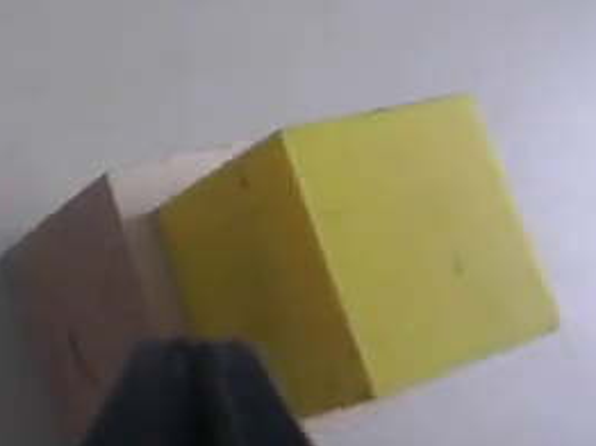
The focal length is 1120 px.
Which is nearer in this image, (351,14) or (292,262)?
(292,262)

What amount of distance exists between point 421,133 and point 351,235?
0.112 feet

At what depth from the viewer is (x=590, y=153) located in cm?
50.0

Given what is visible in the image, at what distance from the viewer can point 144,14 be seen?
15.34 inches

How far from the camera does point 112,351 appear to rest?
291mm

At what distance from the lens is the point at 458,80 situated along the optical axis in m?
0.469

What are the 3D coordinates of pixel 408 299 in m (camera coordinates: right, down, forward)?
(0.023, 0.016, 0.237)

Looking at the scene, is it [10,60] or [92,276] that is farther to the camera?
[10,60]

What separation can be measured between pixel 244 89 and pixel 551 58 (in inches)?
6.57

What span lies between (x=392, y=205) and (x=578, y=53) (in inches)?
11.96

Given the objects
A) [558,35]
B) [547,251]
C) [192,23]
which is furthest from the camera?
[558,35]

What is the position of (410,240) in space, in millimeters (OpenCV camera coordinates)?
(24, 3, 242)

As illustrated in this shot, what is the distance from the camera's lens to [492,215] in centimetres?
25.8

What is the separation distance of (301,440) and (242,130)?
1.010 feet

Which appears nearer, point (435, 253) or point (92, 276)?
point (435, 253)

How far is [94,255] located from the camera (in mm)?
286

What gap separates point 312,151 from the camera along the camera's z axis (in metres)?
0.234

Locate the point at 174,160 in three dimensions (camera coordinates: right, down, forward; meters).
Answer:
(-0.032, -0.016, 0.286)

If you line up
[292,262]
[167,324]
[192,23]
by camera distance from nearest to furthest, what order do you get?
1. [292,262]
2. [167,324]
3. [192,23]

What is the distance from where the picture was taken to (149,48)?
387 millimetres

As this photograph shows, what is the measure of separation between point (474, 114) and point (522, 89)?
233mm

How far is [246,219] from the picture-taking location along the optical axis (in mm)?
246

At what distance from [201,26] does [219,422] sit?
318mm
